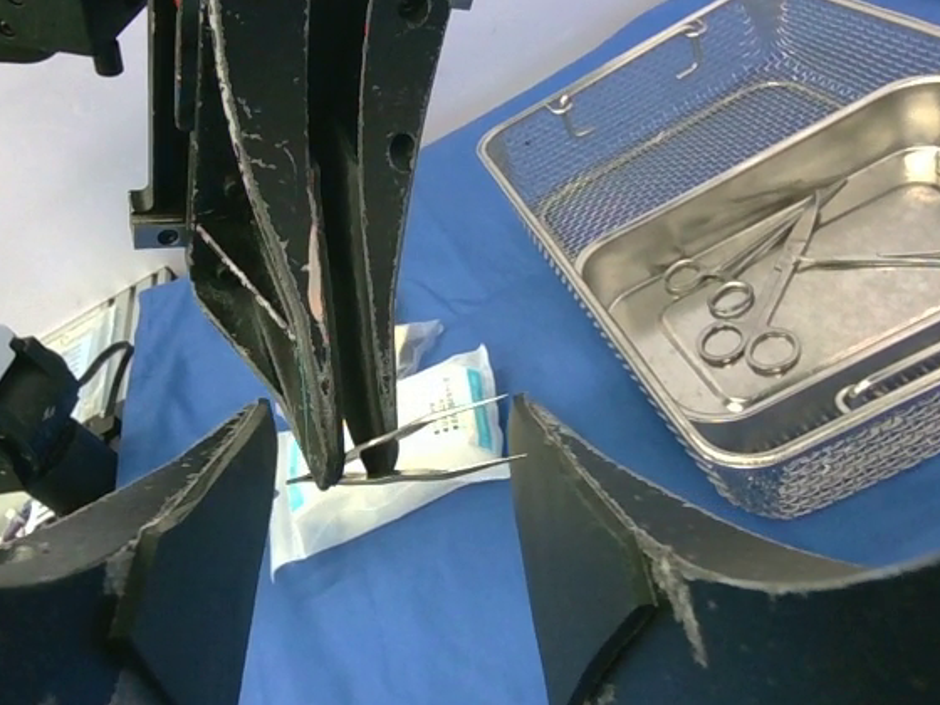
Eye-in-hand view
**Question:** Under 20 centimetres from my fingertips to the steel pan near (x=865, y=150)? Yes or no?
**Answer:** No.

